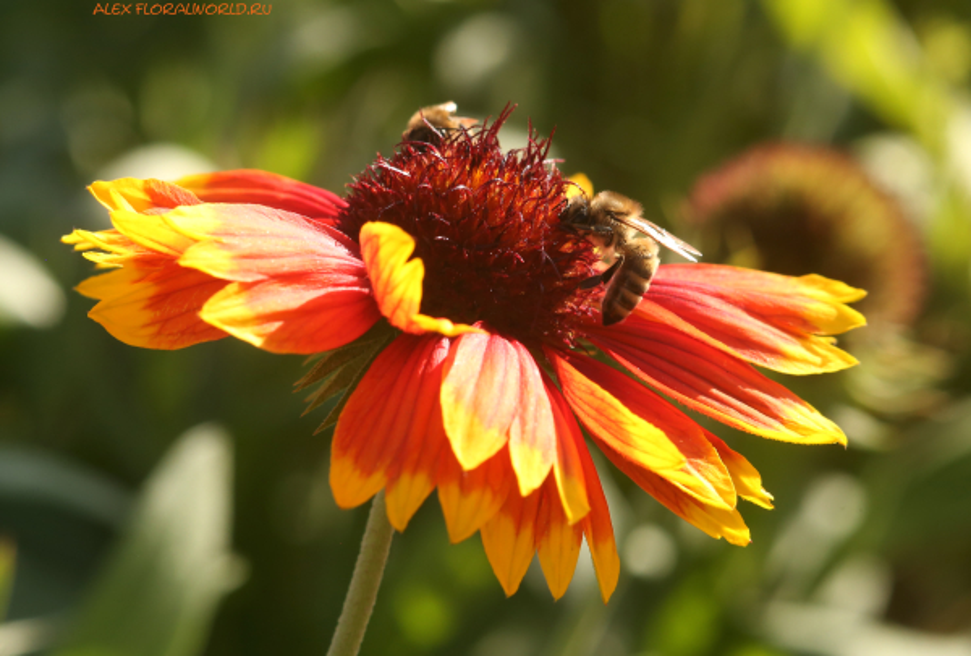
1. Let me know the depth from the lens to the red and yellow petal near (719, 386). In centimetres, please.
13.1 centimetres.
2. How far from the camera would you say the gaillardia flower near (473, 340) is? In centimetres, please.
11.9 centimetres.
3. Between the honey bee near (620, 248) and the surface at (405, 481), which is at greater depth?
The honey bee near (620, 248).
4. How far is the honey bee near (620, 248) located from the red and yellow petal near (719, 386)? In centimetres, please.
1.8 centimetres.
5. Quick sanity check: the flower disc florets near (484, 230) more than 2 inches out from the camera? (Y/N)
Y.
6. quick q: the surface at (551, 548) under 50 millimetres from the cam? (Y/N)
N.
